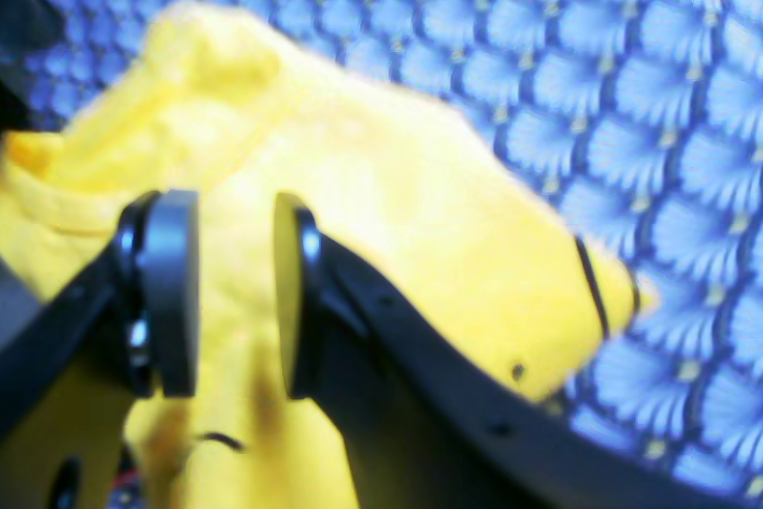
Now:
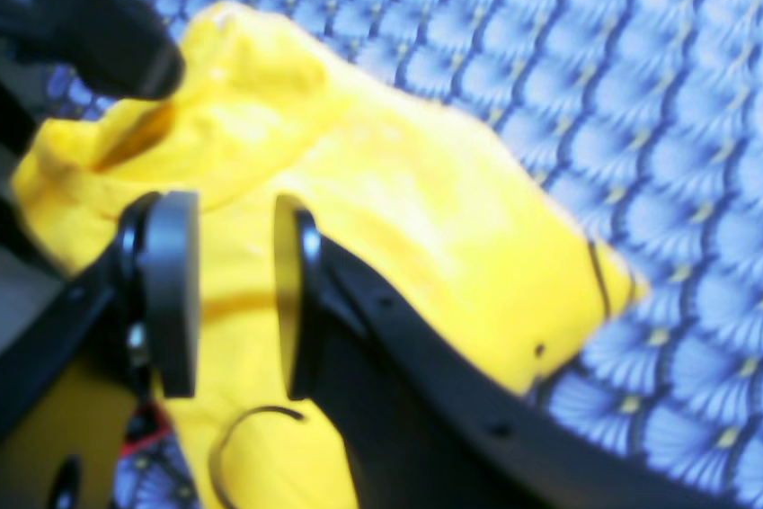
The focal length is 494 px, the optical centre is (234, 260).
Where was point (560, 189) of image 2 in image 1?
[572, 199]
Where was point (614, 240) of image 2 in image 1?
[637, 256]
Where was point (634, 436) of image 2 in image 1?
hidden
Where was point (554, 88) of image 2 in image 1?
[563, 85]
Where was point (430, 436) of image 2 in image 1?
on the gripper
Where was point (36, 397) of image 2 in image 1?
on the gripper
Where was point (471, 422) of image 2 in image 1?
on the gripper
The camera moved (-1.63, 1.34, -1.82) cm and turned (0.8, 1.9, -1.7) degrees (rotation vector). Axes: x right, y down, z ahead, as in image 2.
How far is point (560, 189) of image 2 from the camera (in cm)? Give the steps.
Match in image 1: (572, 199)
Lens distortion: small
Corrected for the turn = (572, 199) rotated by (-0.8, -1.9, 1.7) degrees = (550, 217)
Shift in y = 217 − 189 = 28 px
Pixels from centre = 217 − 260 = -43 px
Depth = (focal length × move down − pixels from centre × move ahead) ÷ shift = (494 × 1.34 − (-43) × (-1.82)) ÷ 28 = (661.96 − 78.26) ÷ 28 = 583.7 ÷ 28 = 20.8 cm
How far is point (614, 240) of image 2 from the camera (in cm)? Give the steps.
Match in image 1: (637, 256)
Lens distortion: small
Corrected for the turn = (637, 256) rotated by (-0.8, -1.9, 1.7) degrees = (610, 274)
Shift in y = 274 − 240 = 34 px
Pixels from centre = 274 − 260 = 14 px
Depth = (focal length × move down − pixels from centre × move ahead) ÷ shift = (494 × 1.34 − 14 × (-1.82)) ÷ 34 = (661.96 − (-25.48)) ÷ 34 = 687.44 ÷ 34 = 20.2 cm
